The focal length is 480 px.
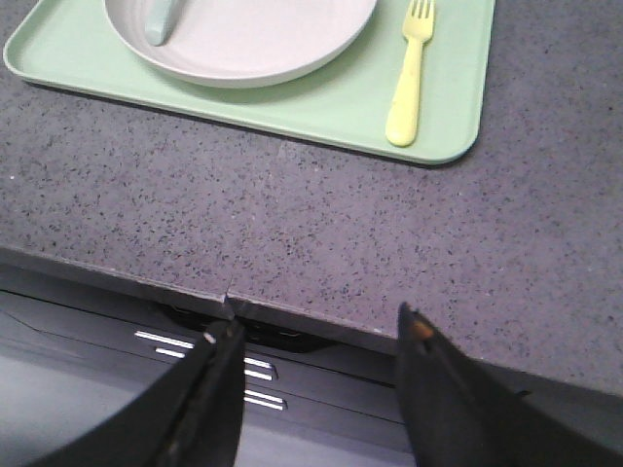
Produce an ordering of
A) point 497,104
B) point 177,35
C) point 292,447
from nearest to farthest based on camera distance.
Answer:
point 497,104 → point 177,35 → point 292,447

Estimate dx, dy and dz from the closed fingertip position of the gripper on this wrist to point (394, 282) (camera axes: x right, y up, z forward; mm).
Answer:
(51, -6, 185)

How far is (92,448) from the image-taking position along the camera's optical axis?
2.59 inches

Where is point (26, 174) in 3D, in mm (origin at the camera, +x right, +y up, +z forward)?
(-200, 34, 344)

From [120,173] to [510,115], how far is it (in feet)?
0.957

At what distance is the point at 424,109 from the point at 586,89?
12.9 cm

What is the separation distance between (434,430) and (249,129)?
306 mm

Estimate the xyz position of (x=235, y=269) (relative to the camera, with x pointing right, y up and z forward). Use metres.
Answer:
(-0.047, -0.030, 0.307)

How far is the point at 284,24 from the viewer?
411 mm

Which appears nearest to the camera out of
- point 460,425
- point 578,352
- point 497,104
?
point 460,425

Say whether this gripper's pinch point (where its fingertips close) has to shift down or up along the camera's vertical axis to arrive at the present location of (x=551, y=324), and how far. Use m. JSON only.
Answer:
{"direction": "down", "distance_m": 0.029}

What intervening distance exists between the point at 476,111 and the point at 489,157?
0.035 meters

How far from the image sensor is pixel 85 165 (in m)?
0.347

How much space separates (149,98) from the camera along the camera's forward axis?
363 mm

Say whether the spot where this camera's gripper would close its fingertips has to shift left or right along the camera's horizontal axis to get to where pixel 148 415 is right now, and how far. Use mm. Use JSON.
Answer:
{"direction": "left", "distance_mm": 28}

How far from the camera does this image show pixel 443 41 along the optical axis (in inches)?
15.79

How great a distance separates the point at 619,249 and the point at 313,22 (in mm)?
289

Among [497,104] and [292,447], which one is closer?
[497,104]

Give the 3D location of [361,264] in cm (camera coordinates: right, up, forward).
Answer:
(3.4, -2.7, 30.8)

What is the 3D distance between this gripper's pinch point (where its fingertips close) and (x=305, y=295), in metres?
0.183

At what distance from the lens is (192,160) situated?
349 mm

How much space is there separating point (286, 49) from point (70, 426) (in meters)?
1.086

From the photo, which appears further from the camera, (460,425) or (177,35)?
(177,35)

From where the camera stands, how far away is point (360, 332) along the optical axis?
289mm

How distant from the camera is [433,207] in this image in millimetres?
328

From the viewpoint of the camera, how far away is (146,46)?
1.307 feet

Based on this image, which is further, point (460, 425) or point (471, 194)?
point (471, 194)
